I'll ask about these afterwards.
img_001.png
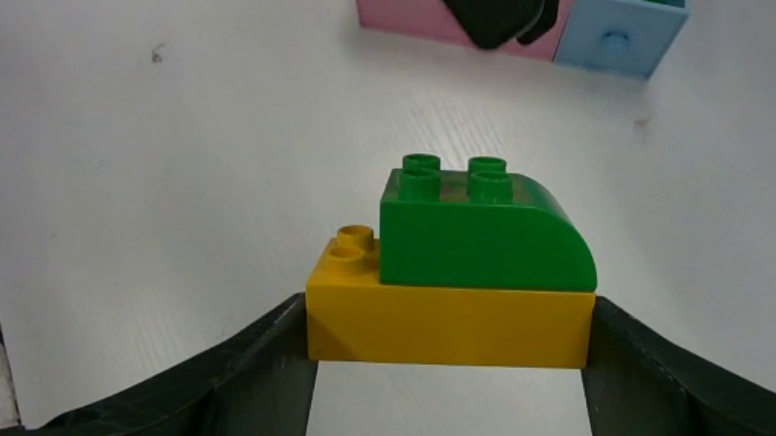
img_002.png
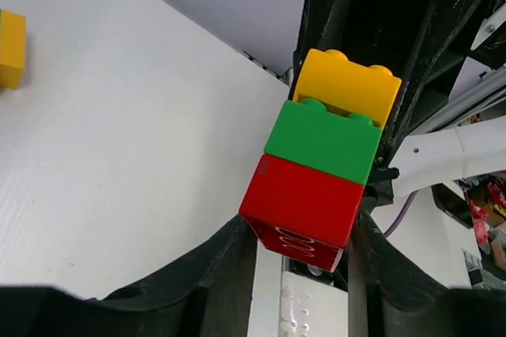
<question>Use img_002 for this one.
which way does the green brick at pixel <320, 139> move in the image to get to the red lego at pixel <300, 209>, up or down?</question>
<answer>Down</answer>
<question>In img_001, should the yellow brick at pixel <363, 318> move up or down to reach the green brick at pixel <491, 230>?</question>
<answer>Up</answer>
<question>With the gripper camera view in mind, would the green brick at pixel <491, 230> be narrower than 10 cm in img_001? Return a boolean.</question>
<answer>True</answer>
